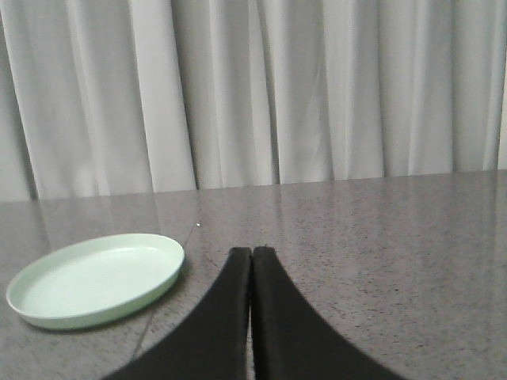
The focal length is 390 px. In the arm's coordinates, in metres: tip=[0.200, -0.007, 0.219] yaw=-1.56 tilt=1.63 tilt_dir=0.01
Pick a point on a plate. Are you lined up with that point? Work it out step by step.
Plate: at (95, 278)
Going straight down, the gripper lands: below the image
Error right in the image ≈ -0.197 m
Error up in the image ≈ 0.306 m
Image right, in the arm's axes = (cos(yaw), sin(yaw)) = (cos(-1.56), sin(-1.56)) = (0.011, -1.000)
Image up, in the arm's axes = (-sin(yaw), cos(yaw)) = (1.000, 0.011)
Move = error right × image right + error up × image up = -0.197 × (0.011, -1.000) + 0.306 × (1.000, 0.011) = (0.304, 0.200) m
Target = tip + move = (0.200, -0.007) + (0.304, 0.200) = (0.504, 0.193) m
Distance to move = √(0.304² + 0.200²) = 0.364 m
Lined up (within 0.02 m)? 0.364 ≥ 0.02, so no
